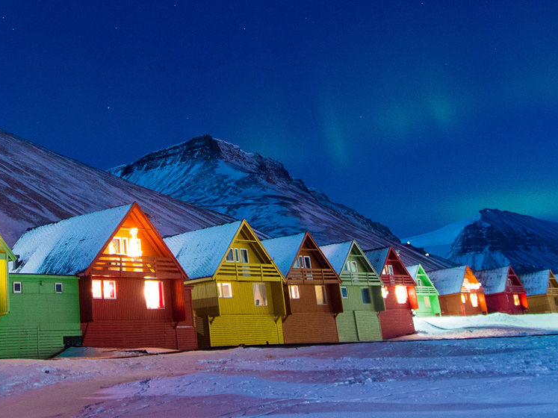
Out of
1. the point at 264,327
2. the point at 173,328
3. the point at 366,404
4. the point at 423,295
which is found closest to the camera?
the point at 366,404

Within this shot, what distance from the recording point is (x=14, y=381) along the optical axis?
18.7 metres

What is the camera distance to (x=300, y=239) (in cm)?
5005

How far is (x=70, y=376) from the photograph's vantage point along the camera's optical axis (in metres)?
20.3

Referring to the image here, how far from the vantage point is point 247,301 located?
45083 mm

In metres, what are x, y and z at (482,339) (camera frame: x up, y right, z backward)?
(-6.89, 10.16, -43.66)

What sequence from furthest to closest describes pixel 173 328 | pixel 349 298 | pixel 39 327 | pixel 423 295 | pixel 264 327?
1. pixel 423 295
2. pixel 349 298
3. pixel 264 327
4. pixel 173 328
5. pixel 39 327

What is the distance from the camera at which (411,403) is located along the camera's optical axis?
12.9 meters

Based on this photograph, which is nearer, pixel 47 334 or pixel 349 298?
pixel 47 334

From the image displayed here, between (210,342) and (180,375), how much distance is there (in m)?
22.0

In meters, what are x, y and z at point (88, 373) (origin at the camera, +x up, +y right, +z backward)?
(-4.84, -5.53, -21.29)

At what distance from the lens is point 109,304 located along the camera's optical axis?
3513cm

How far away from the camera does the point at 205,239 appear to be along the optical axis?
151ft

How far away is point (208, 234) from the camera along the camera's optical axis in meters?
46.8

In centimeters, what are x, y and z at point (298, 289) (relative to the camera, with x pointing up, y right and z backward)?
(-517, 93, -4965)

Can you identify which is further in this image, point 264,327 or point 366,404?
point 264,327

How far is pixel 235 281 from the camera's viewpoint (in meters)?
44.3

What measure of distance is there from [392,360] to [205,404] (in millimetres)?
13218

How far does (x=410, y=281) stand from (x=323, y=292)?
47.2 feet

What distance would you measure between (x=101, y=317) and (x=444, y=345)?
15110 mm

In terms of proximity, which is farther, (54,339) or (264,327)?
(264,327)

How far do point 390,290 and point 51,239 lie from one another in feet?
99.8

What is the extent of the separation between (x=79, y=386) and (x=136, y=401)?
441 cm
